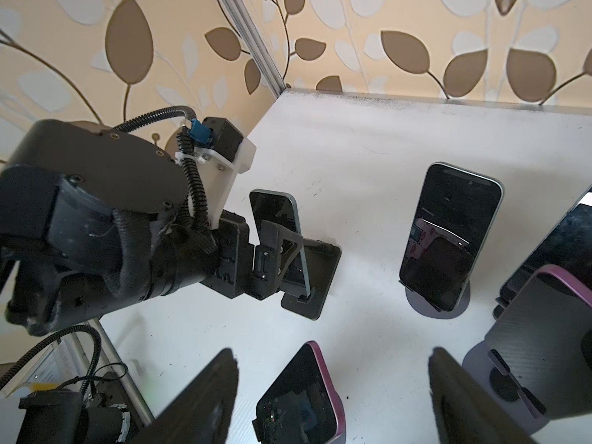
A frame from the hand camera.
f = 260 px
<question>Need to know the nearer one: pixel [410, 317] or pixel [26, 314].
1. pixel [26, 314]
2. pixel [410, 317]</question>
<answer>1</answer>
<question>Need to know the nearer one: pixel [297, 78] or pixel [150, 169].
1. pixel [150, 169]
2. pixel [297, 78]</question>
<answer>1</answer>
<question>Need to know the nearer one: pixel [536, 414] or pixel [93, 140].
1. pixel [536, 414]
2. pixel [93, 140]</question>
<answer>2</answer>
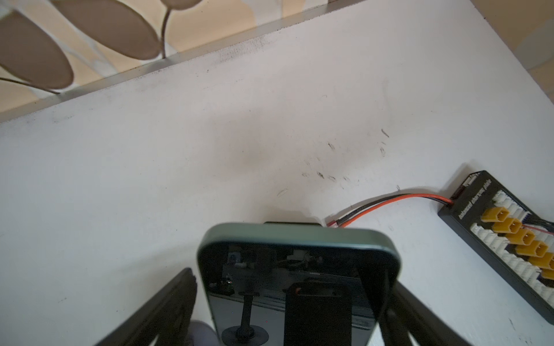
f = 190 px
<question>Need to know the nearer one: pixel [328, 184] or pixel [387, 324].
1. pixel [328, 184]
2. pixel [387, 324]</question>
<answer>2</answer>
